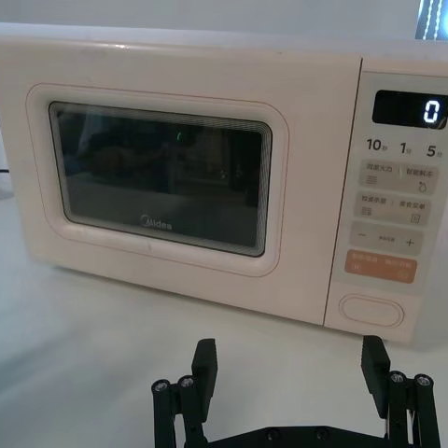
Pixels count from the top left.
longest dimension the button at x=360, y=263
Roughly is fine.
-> 0.06 m.
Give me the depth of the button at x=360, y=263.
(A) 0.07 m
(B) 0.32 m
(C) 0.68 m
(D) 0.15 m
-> (B) 0.32 m
